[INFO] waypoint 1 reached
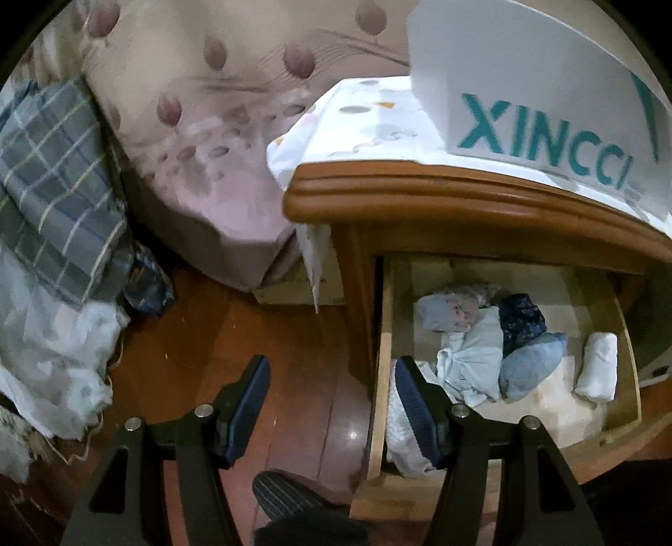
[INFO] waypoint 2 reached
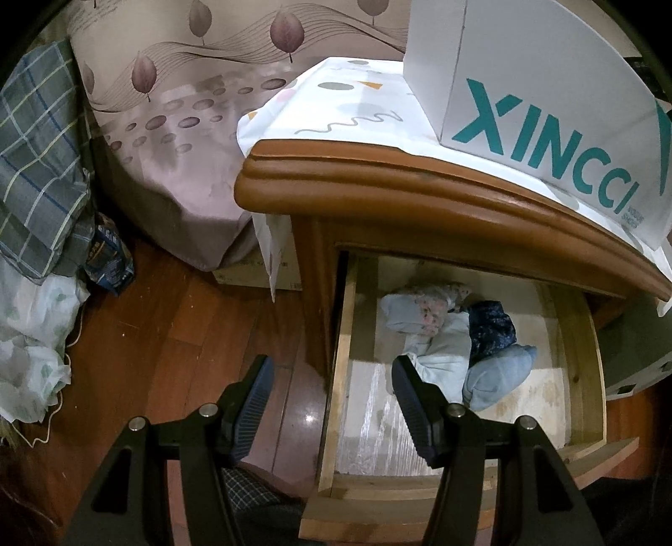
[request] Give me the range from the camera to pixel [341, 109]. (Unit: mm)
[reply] 136 millimeters
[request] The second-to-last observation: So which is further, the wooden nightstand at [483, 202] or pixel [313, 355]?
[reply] Pixel [313, 355]
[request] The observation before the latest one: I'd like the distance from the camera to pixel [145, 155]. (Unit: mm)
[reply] 414 millimeters
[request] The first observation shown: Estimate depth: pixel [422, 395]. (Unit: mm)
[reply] 84 millimeters
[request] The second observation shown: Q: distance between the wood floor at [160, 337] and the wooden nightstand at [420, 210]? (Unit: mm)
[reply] 685 millimeters
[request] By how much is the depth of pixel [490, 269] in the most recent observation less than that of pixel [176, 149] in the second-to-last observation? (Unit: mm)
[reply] 245 millimeters
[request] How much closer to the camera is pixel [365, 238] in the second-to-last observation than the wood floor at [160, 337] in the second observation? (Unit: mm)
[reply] 360 millimeters
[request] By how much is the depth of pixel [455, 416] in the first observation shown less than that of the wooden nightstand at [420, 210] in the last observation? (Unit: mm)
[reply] 40 millimeters
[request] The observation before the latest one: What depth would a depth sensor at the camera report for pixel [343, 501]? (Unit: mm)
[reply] 390 millimeters
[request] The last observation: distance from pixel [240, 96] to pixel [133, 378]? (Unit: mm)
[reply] 698 millimeters
